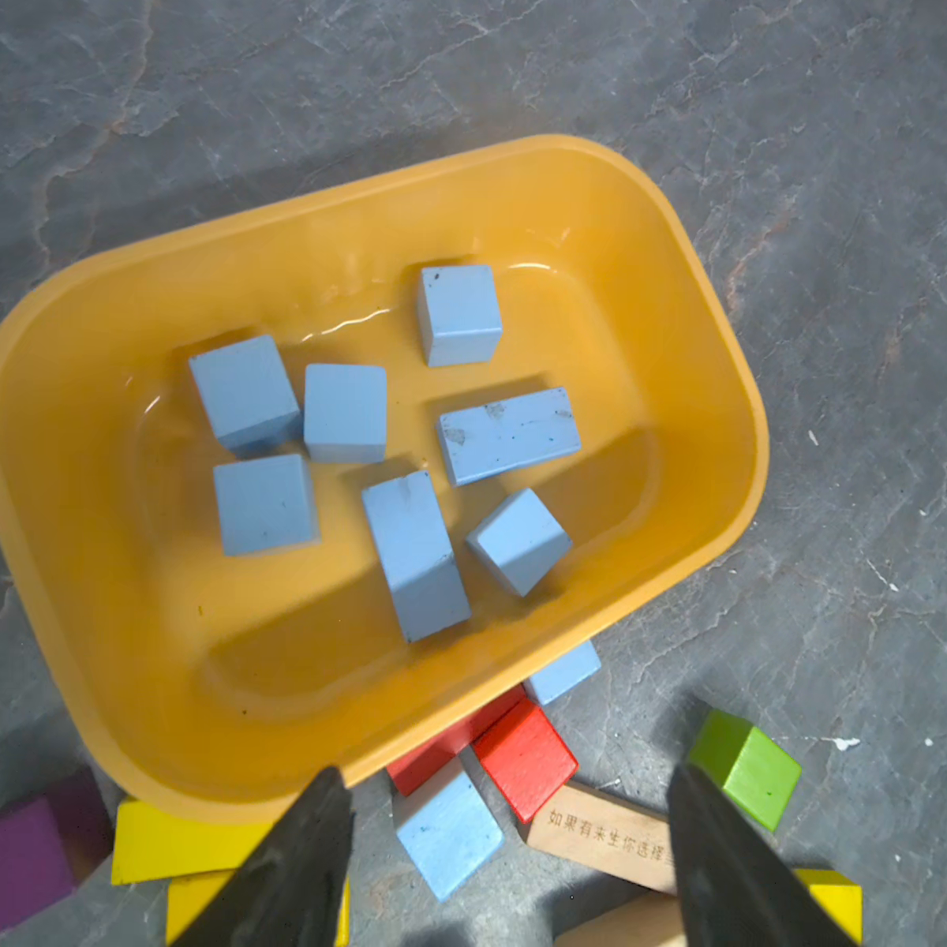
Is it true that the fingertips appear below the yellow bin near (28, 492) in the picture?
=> Yes.
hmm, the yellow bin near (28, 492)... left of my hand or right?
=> Left!
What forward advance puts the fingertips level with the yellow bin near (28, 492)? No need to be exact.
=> That'd be 3in.
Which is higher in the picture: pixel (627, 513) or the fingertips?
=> Pixel (627, 513) is higher in the picture.
